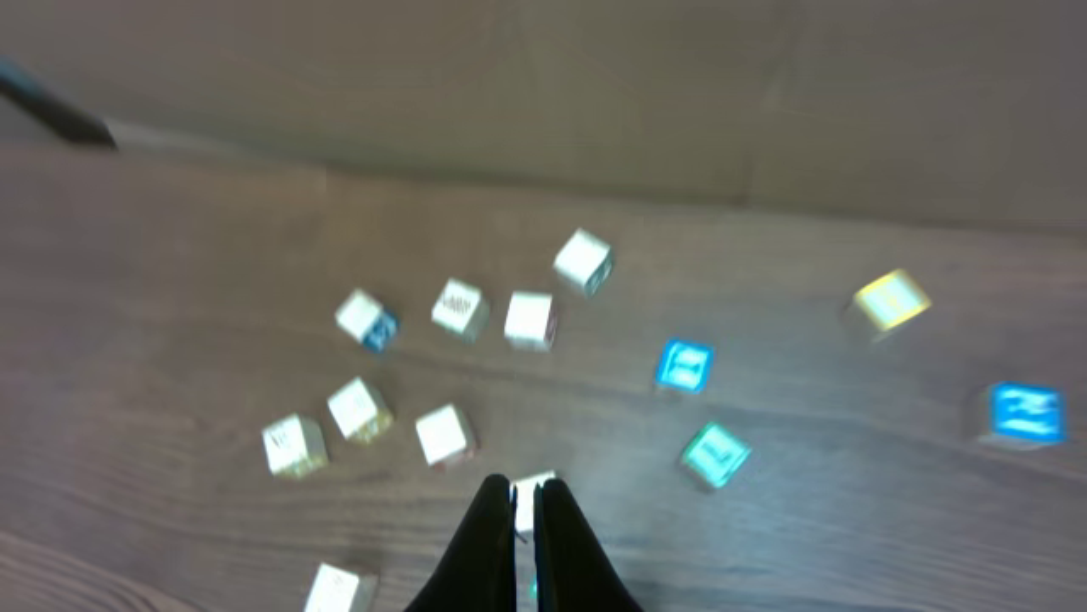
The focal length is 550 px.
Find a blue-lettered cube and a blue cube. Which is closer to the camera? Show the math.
Blue-lettered cube: pixel (367, 322), depth ≈ 42.0 cm
Blue cube: pixel (688, 357), depth ≈ 35.7 cm
Depths: 35.7 < 42.0
Closer to the camera: blue cube
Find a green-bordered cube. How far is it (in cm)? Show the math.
Location: (715, 453)
Edge pixels: (697, 476), (730, 435)
Size in the image = √((730 − 697)² + (476 − 435)²) = 53 px
True size ≈ 3.2 cm
Depth = focal length × true size / size in the image = 550 × 3.2 / 53 = 33.2 cm
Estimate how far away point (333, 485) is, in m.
0.408
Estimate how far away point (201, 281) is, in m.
0.515
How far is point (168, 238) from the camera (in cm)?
54.7
